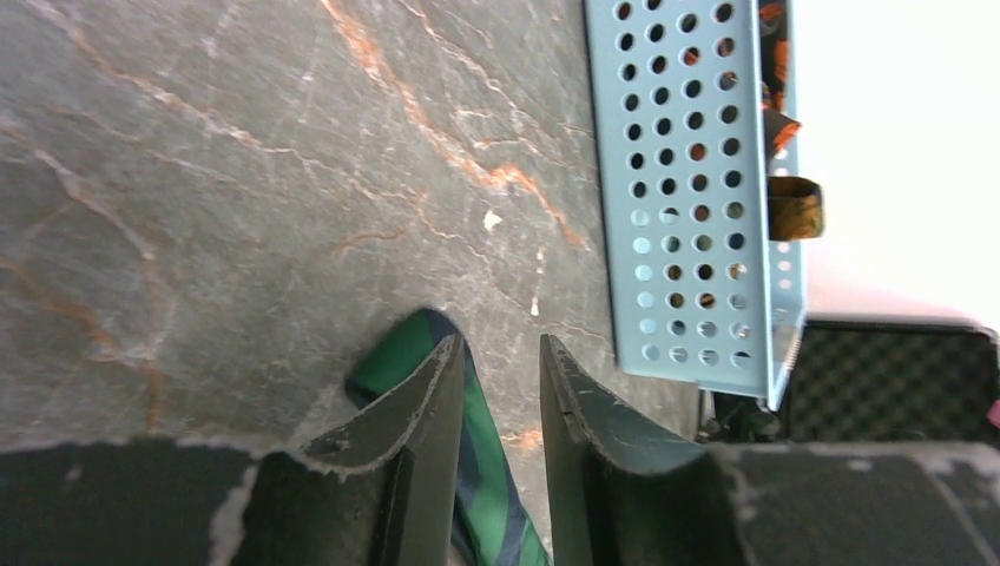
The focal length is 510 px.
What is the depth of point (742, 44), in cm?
22.3
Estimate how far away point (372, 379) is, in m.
0.14
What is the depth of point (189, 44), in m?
0.11
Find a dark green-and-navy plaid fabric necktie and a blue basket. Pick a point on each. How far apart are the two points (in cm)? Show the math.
Dark green-and-navy plaid fabric necktie: pixel (494, 537), depth ≈ 17.8 cm
Blue basket: pixel (706, 282), depth ≈ 25.5 cm
Difference across the image ≈ 13.8 cm
Depth difference = 25.5 - 17.8 = 7.7 cm
Total distance = √(difference across the image² + depth difference²) = √(13.8² + 7.7²) = 15.8 cm
